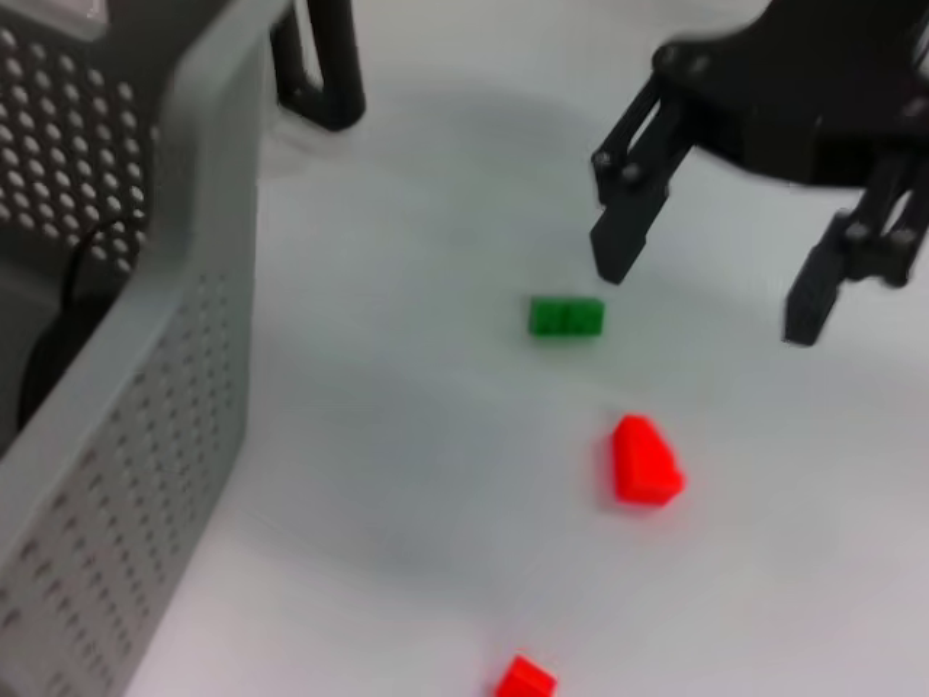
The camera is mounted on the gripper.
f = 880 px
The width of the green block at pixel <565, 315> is 18 millimetres.
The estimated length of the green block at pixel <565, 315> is 33 millimetres.
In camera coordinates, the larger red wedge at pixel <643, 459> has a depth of 340 millimetres.
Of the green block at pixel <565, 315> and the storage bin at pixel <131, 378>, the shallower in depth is the storage bin.
